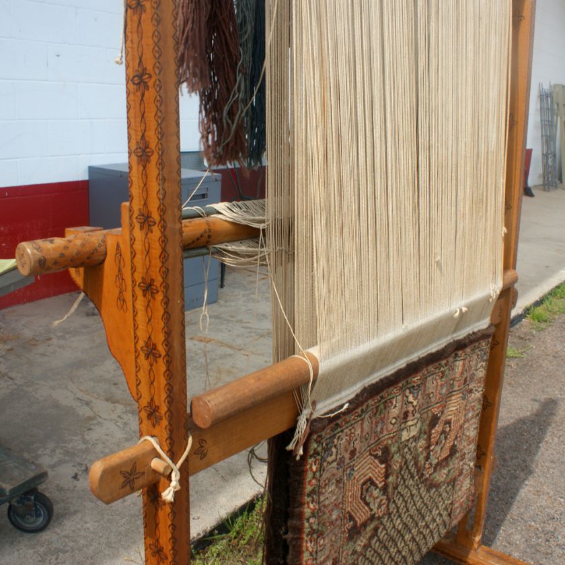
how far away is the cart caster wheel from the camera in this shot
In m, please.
~3.10m
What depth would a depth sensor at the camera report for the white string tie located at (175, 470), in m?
~1.72m
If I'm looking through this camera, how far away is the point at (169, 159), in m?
~1.60m
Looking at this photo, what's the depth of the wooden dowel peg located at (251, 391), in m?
~1.79m
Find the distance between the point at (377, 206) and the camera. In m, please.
~1.97m
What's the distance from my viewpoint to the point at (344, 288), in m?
~1.93m
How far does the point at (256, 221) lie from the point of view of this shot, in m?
~1.92m
